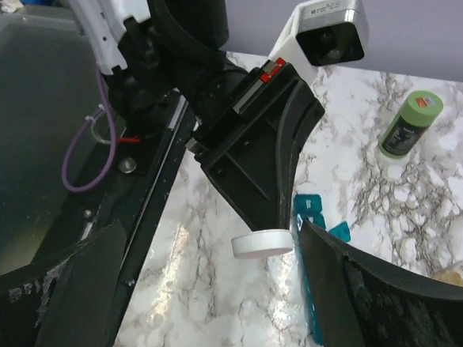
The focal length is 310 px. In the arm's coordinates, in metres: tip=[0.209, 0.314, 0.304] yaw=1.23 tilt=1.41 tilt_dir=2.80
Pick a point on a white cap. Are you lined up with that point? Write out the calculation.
White cap: pixel (261, 244)
Going straight down, the gripper lands at: (217, 322)
Offset right in the image ≈ 0.028 m
Offset up in the image ≈ 0.007 m
Image right, in the arm's axes = (cos(yaw), sin(yaw)) = (cos(1.23), sin(1.23)) = (0.334, 0.942)
Image up, in the arm's axes = (-sin(yaw), cos(yaw)) = (-0.942, 0.334)
Move = offset right × image right + offset up × image up = 0.028 × (0.334, 0.942) + 0.007 × (-0.942, 0.334) = (0.003, 0.029) m
New position = tip + move = (0.209, 0.314) + (0.003, 0.029) = (0.212, 0.343) m
Length of the move = √(0.003² + 0.029²) = 0.029 m
Lined up (within 0.02 m)? 0.029 ≥ 0.02, so no
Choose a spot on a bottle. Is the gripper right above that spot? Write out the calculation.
Bottle: pixel (421, 108)
Going straight down, the gripper lands at: (217, 322)
Offset right in the image ≈ 0.289 m
Offset up in the image ≈ 0.263 m
Image right, in the arm's axes = (cos(yaw), sin(yaw)) = (cos(1.23), sin(1.23)) = (0.334, 0.942)
Image up, in the arm's axes = (-sin(yaw), cos(yaw)) = (-0.942, 0.334)
Move = offset right × image right + offset up × image up = 0.289 × (0.334, 0.942) + 0.263 × (-0.942, 0.334) = (-0.151, 0.360) m
New position = tip + move = (0.209, 0.314) + (-0.151, 0.360) = (0.058, 0.674) m
Length of the move = √((-0.151)² + 0.360²) = 0.390 m
Lined up (within 0.02 m)? 0.390 ≥ 0.02, so no
